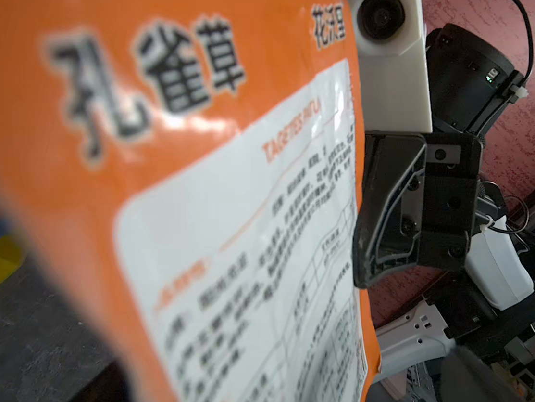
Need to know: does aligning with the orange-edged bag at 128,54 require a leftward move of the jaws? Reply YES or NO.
YES
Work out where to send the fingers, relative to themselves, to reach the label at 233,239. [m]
left 0.009 m, up 0.060 m, back 0.025 m
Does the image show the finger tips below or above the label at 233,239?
below
